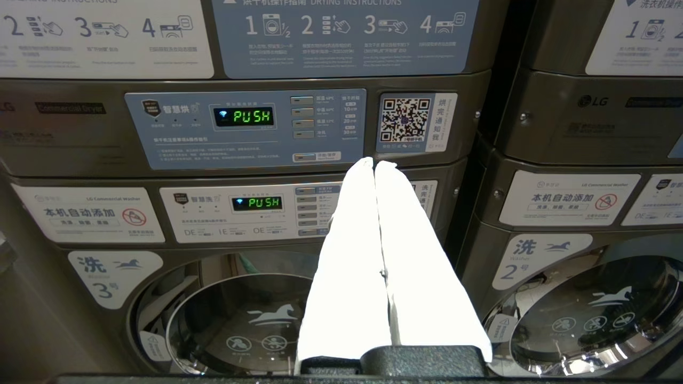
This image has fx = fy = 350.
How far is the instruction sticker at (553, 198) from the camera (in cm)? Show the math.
Physical size: about 19.2 cm
Opposite edges: (506, 197), (625, 201)
Size in pixels = sqrt((625 - 506)^2 + (201 - 197)^2) = 119 px
Distance = focal length * physical size / size in pixels = 350 * 19.2 / 119 = 56.5 cm
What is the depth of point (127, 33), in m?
0.364
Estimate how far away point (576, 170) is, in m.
0.524
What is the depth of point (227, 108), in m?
0.421
